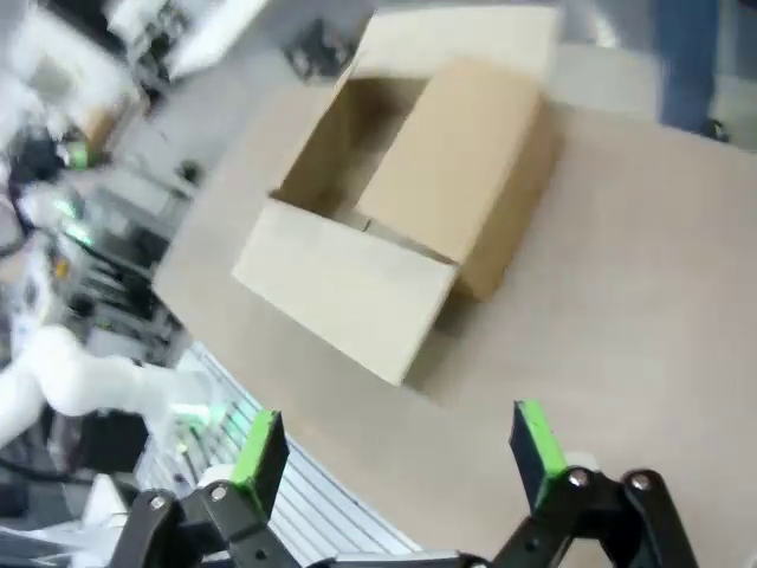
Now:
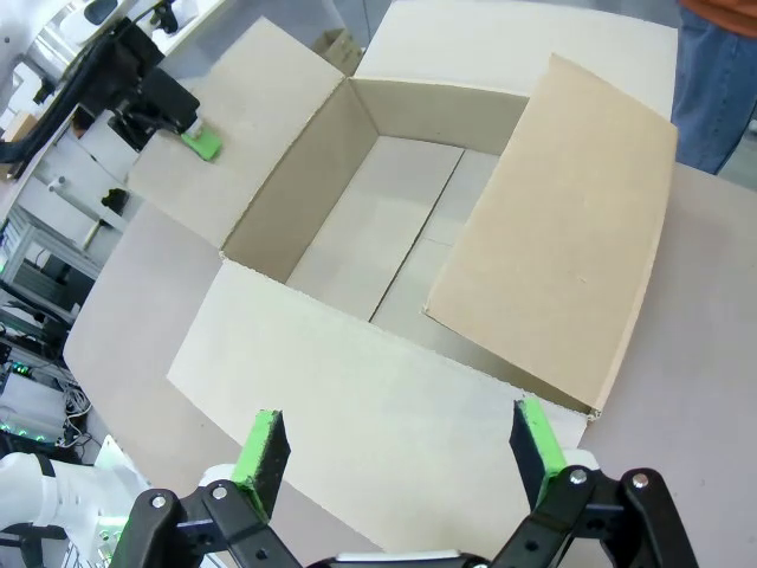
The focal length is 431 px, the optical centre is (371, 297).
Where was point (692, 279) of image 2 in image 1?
[576, 194]
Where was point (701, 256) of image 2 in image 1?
[586, 177]
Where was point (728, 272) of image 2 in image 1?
[605, 188]
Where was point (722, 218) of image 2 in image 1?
[607, 150]
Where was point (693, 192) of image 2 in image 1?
[588, 133]
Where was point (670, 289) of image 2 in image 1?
[559, 201]
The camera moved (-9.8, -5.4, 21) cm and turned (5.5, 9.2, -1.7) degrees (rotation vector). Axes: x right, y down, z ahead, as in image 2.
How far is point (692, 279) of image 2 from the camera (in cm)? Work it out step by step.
In image 1: (576, 194)
Lens distortion: too large to triangulate
Depth: about 28.5 cm
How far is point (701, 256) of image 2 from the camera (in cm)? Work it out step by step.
In image 1: (586, 177)
Lens distortion: too large to triangulate
Depth: about 28.6 cm
